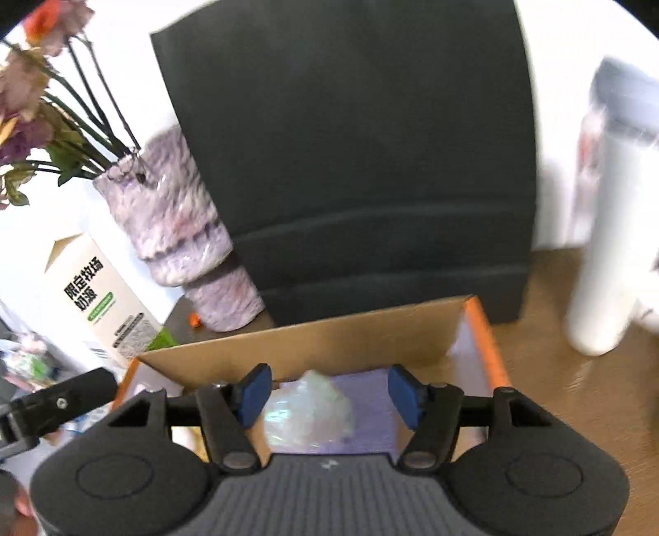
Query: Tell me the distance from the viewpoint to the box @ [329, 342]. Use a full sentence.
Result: The distance between the lens and the box @ [329, 342] is 24.2 cm.
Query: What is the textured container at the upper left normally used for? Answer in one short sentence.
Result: It is a vase, used for holding flowers.
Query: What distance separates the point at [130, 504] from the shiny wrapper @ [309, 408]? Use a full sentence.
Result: The point at [130, 504] and the shiny wrapper @ [309, 408] sit about 16.9 cm from each other.
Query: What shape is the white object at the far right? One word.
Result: Cylindrical
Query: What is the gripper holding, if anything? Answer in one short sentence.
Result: The gripper is open and doesn't appear to be holding anything.
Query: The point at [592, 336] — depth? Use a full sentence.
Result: The camera is separated from the point at [592, 336] by 18.9 cm.
